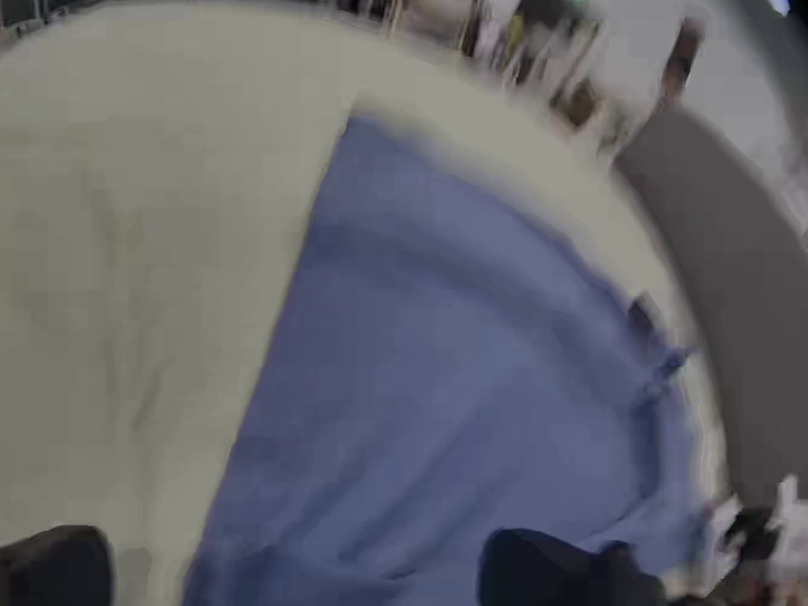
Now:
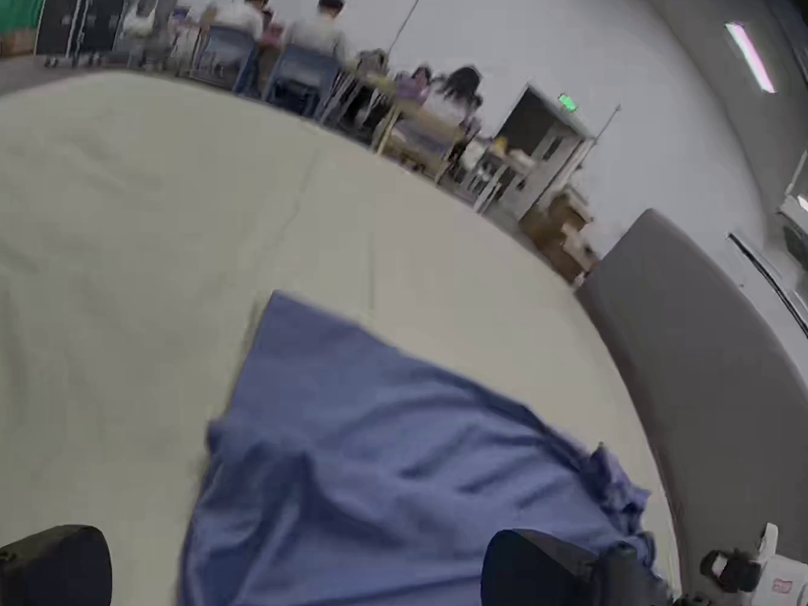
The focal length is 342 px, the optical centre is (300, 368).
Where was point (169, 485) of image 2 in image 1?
[266, 268]
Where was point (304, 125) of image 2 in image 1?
[308, 20]
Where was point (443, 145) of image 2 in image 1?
[458, 21]
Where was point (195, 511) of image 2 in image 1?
[292, 286]
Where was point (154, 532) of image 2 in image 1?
[258, 305]
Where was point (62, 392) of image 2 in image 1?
[154, 217]
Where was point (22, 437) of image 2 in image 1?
[122, 256]
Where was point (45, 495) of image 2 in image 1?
[152, 292]
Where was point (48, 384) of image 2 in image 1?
[140, 215]
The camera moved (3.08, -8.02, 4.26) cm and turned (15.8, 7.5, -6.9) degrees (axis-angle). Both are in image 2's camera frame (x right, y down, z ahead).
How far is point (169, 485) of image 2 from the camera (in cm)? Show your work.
In image 1: (266, 268)
Lens distortion: too large to triangulate
Estimated depth ~ 19.3 cm
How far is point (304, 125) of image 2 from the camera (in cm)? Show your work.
In image 1: (308, 20)
Lens distortion: too large to triangulate
Estimated depth ~ 89.4 cm
